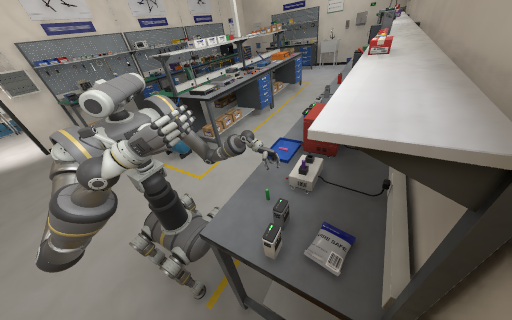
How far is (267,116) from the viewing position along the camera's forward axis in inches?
153.70

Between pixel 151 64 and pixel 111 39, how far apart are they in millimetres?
961

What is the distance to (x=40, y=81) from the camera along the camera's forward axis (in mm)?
3507

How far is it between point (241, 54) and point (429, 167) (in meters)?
4.31

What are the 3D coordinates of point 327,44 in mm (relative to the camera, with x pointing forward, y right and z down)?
(6372, 2459, -3972)

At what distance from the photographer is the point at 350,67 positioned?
113.06 inches

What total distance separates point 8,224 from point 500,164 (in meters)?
3.92

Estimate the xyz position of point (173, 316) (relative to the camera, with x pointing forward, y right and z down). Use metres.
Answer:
(1.277, -0.569, 1.079)

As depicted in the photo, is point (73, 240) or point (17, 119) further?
point (17, 119)

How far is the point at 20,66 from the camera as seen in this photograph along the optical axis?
3279mm

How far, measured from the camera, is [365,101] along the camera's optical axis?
304 mm

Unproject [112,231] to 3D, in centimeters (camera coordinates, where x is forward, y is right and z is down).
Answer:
(195.2, -151.2, 75.3)

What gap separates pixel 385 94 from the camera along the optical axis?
317 millimetres

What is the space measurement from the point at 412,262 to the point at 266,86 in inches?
146.93

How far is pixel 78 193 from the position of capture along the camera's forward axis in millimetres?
388

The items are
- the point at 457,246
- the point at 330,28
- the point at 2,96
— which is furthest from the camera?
the point at 330,28

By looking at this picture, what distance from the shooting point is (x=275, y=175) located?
40.89 inches

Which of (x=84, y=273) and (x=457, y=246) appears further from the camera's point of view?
(x=84, y=273)

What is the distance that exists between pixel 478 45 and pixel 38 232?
140.00 inches

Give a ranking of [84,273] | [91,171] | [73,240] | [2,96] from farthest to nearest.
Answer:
[2,96] → [84,273] → [73,240] → [91,171]

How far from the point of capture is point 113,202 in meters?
0.45

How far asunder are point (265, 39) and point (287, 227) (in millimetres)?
8961

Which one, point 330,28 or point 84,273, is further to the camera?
point 330,28
